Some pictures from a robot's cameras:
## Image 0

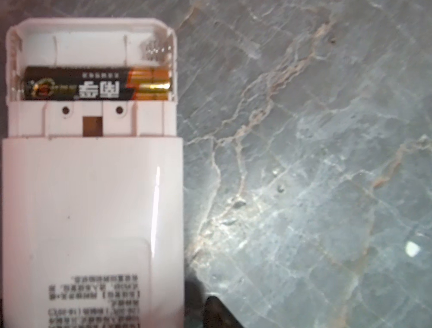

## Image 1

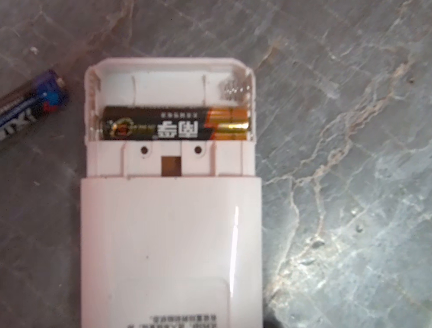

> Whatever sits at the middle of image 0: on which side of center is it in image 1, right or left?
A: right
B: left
A
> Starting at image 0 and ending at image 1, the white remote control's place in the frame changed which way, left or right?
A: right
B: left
A
